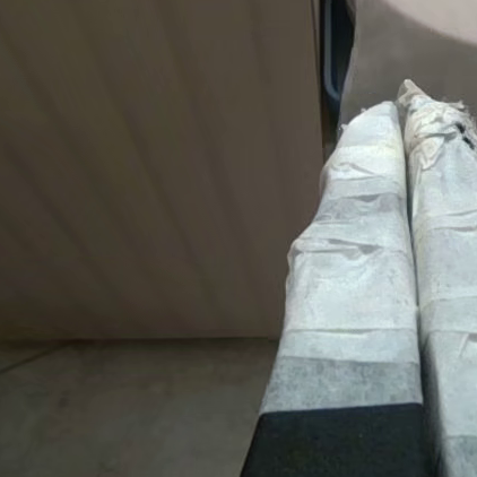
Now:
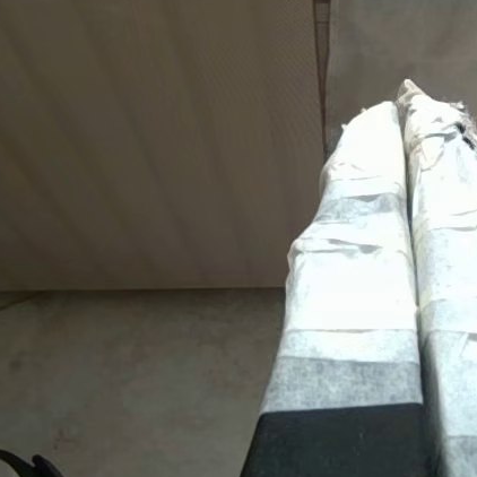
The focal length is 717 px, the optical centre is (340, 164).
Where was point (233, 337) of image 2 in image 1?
[250, 378]
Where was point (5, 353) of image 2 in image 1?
[51, 392]
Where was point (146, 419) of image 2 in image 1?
[175, 451]
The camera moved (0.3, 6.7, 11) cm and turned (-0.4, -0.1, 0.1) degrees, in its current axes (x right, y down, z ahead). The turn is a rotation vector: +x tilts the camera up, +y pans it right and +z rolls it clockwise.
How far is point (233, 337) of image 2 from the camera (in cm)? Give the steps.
Match in image 1: (250, 378)
Lens distortion: small
With the camera's turn undone = (250, 378) rotated by (0.4, 0.1, -0.1) degrees = (252, 373)
Disparity in y = 373 - 337 = 36 px
Pixels from centre = 373 - 164 = 209 px
Depth = (focal length × move down - pixels from centre × move ahead) / disparity = (717 × 6.7 - 209 × 11) / 36 = (4803.9 - 2299) / 36 = 2504.9 / 36 = 69.6 cm
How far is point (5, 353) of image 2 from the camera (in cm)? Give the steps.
Match in image 1: (51, 392)
Lens distortion: small
With the camera's turn undone = (51, 392) rotated by (0.4, 0.1, -0.1) degrees = (53, 387)
Disparity in x = 53 - 5 = 48 px
Pixels from centre = 53 - 340 = -287 px
Depth = (focal length × move right - pixels from centre × move ahead) / disparity = (717 × 0.3 - (-287) × 11) / 48 = (215.1 - (-3157)) / 48 = 3372.1 / 48 = 70.3 cm
